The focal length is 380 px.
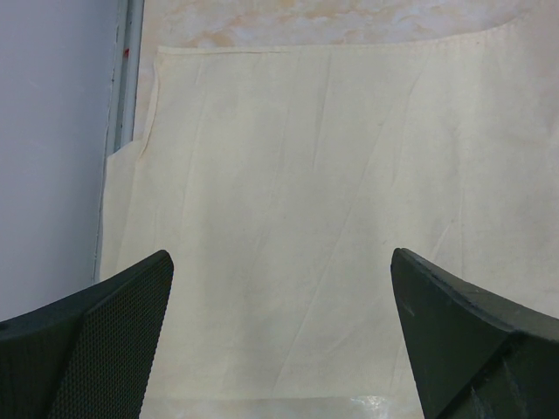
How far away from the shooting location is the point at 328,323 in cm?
32.1

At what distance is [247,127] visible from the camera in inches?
15.02

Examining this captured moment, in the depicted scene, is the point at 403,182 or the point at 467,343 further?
the point at 403,182

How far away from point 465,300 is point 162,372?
12.19 inches

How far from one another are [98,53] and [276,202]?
0.282 m

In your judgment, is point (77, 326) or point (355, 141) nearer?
point (77, 326)

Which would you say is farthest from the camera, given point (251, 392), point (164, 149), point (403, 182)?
point (164, 149)

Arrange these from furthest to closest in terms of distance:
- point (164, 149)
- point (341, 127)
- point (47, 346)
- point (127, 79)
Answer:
point (127, 79) → point (164, 149) → point (341, 127) → point (47, 346)

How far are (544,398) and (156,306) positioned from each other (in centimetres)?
10.9

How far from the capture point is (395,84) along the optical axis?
1.210 ft

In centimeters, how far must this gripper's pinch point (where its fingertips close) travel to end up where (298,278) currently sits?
19.1

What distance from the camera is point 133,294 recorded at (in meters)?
0.109

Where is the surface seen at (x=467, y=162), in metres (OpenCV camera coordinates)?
(0.170, -0.042, 0.339)

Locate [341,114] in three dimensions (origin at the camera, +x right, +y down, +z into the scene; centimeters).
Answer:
(6.1, -9.3, 36.9)

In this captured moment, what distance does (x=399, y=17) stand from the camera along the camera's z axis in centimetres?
38.8

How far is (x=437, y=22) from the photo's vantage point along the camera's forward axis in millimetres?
381

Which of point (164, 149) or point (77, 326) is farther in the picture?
point (164, 149)

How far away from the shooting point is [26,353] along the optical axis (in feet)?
0.212

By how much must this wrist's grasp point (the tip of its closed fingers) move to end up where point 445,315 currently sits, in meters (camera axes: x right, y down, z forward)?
(0.043, 0.009, -0.051)

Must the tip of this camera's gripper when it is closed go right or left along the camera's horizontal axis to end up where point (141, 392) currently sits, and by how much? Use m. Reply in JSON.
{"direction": "left", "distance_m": 0.044}

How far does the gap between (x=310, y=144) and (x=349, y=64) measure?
9.6 cm

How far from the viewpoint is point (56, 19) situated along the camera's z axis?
37.5 centimetres

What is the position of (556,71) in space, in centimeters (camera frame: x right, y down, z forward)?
(26.0, -13.0, 34.9)

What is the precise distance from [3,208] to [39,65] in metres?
0.140

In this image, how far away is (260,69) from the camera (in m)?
0.397

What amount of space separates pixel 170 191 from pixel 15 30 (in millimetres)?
190

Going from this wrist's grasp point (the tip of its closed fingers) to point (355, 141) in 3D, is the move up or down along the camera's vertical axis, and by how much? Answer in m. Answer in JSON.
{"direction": "up", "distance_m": 0.084}
